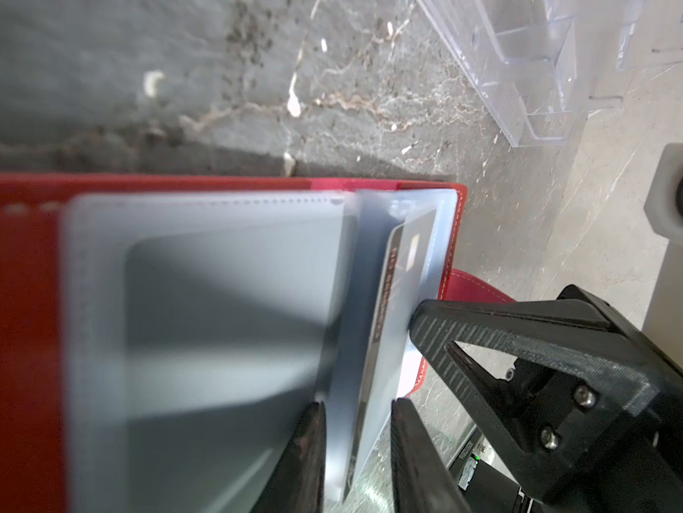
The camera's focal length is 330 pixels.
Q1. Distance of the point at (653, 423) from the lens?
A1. Its depth is about 11cm.

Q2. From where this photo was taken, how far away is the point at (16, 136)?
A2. Its depth is about 4cm.

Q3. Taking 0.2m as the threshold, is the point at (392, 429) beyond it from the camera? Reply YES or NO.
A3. NO.

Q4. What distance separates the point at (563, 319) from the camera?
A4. Depth: 13cm.

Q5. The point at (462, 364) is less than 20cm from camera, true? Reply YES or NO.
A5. YES.

